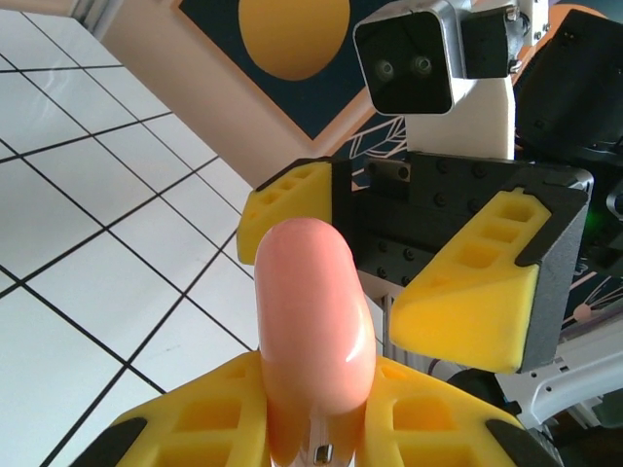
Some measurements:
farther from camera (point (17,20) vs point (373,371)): Point (17,20).
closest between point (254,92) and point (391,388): Point (391,388).
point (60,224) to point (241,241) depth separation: 18 centimetres.
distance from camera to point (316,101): 65 centimetres.
